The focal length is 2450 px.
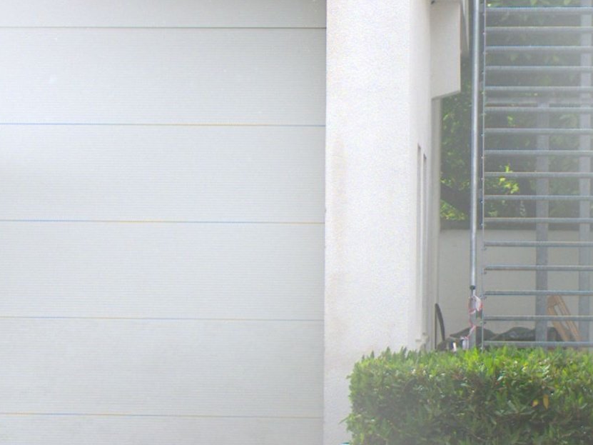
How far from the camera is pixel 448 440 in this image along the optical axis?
12.7m

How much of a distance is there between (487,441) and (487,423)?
0.34ft

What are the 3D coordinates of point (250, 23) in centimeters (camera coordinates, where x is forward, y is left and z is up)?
(1549, 29, 125)

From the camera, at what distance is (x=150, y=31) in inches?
613

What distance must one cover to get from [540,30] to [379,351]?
1143cm

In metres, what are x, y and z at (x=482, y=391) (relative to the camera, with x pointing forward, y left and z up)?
(12.63, -0.96, -0.87)

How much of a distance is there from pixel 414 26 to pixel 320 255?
167cm

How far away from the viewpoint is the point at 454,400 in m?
12.7

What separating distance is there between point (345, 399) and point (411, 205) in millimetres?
1224

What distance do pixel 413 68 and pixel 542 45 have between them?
35.7 ft

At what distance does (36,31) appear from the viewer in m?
15.6

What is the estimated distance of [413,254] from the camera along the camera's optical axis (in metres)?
14.6

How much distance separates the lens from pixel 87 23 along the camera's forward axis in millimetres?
15588

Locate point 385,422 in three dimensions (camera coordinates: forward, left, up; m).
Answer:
(12.78, -0.47, -1.04)

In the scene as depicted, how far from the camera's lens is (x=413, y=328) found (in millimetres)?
14605

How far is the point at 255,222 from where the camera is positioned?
609 inches

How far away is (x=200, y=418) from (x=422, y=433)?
3092mm

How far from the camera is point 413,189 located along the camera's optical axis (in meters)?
14.6
